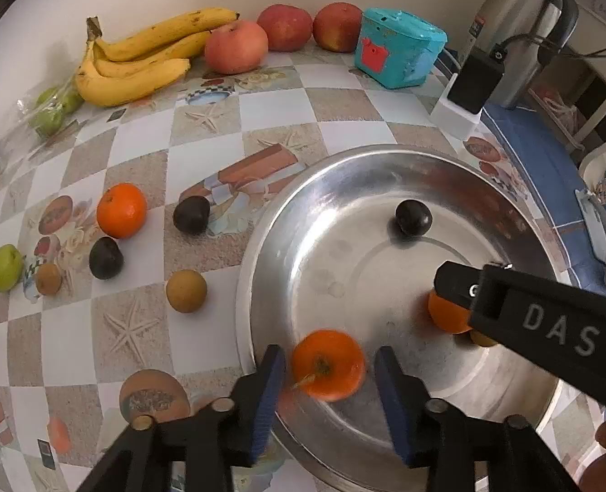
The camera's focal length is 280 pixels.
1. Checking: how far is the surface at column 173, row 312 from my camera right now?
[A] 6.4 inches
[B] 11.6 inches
[A]
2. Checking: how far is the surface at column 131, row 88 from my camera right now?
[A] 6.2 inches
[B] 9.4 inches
[B]
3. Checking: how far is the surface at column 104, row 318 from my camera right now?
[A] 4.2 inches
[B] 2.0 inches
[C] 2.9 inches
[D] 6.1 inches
[D]
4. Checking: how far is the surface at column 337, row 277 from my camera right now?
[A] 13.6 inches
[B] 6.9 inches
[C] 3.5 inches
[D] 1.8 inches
[B]
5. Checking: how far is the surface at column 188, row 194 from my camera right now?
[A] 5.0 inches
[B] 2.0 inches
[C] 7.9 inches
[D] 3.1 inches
[C]
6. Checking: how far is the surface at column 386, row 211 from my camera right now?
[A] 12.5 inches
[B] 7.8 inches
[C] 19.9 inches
[B]
